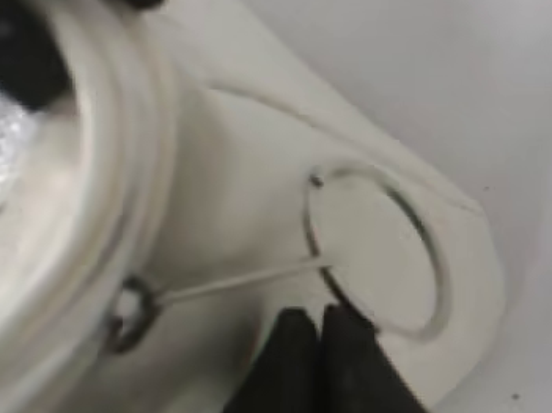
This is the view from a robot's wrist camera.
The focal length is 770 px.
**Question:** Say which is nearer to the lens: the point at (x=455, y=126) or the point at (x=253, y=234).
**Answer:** point at (x=253, y=234)

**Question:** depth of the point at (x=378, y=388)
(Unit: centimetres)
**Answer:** 9.2

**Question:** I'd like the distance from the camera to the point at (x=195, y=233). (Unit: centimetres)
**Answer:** 9.3

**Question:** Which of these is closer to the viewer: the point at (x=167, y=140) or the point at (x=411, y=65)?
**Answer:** point at (x=167, y=140)

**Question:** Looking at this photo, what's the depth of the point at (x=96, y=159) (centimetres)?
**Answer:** 7.5

